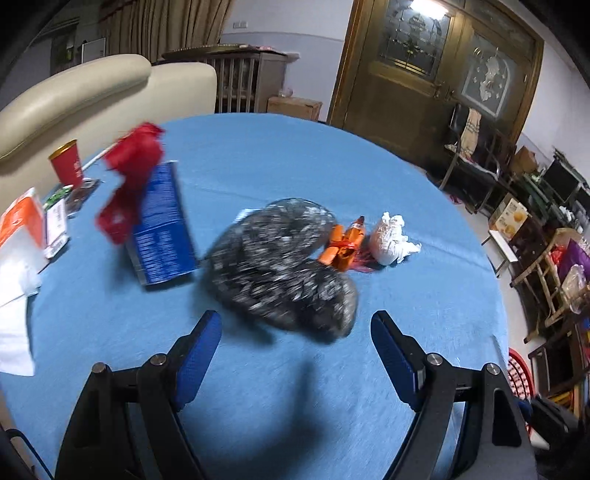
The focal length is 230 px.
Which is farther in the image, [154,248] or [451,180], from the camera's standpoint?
[451,180]

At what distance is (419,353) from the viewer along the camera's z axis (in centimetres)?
7.3

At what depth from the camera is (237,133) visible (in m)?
0.446

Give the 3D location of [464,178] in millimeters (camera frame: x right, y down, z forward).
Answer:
(2021, -879, 2021)

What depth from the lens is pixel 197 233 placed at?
233 millimetres

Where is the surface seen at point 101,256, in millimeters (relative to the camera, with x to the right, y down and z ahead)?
(-217, 4, 189)

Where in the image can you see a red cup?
[68,162]

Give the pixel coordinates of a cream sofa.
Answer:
(92, 92)

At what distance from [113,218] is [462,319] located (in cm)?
35.6

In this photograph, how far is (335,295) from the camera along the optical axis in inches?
5.89

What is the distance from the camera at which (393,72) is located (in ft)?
5.271

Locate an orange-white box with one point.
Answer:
(20, 225)

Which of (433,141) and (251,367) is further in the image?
(433,141)

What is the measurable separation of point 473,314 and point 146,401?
0.316 m

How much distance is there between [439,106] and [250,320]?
2.726m

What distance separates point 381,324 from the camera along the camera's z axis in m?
0.097

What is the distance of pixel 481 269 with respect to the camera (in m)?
0.269

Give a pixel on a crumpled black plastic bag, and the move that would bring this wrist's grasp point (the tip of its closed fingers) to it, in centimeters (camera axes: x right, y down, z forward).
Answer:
(284, 265), offset (-0.6, -2.6, 2.4)

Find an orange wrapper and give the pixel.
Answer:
[343, 245]

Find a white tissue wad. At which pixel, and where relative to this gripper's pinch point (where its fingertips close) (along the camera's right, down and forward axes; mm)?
(389, 239), offset (98, -48, 85)

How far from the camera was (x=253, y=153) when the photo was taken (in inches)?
14.95

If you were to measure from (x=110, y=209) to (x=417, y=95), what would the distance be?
8.794 feet

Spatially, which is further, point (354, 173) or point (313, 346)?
point (354, 173)
